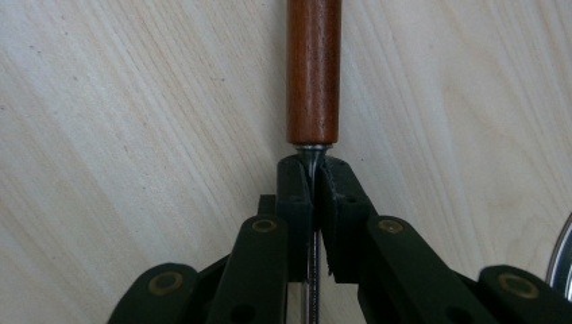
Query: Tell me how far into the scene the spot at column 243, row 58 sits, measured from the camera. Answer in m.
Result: Its depth is about 0.104 m.
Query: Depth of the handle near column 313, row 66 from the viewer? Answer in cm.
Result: 7.9 cm.
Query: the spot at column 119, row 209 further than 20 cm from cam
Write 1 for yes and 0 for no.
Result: 0
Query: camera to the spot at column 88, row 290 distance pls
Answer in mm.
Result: Depth: 105 mm.
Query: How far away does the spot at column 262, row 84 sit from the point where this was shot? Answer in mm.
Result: 106 mm from the camera.
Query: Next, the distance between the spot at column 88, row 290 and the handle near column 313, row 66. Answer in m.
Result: Somewhere around 0.110 m.
